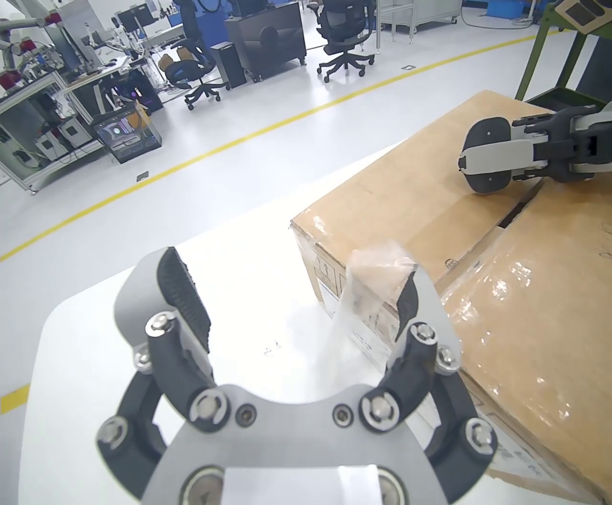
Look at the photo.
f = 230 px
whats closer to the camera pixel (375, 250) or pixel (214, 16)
Pixel (375, 250)
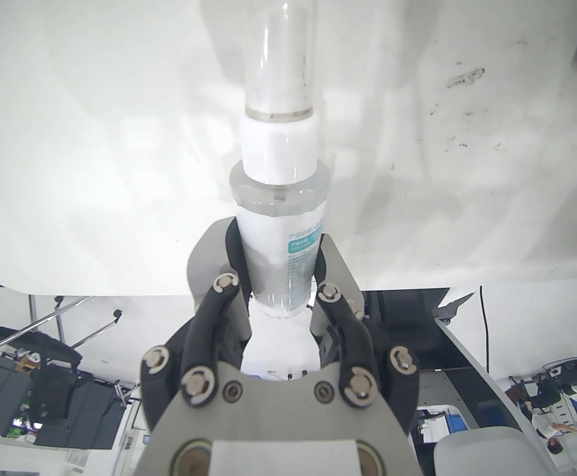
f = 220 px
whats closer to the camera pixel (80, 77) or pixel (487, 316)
Pixel (80, 77)
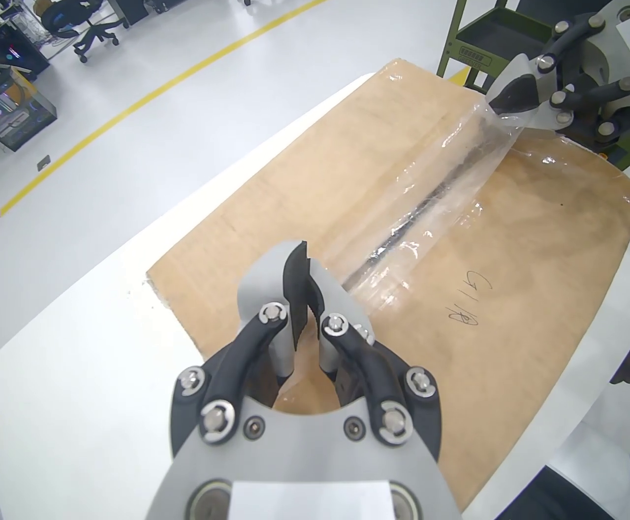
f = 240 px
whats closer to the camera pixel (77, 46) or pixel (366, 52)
Pixel (366, 52)
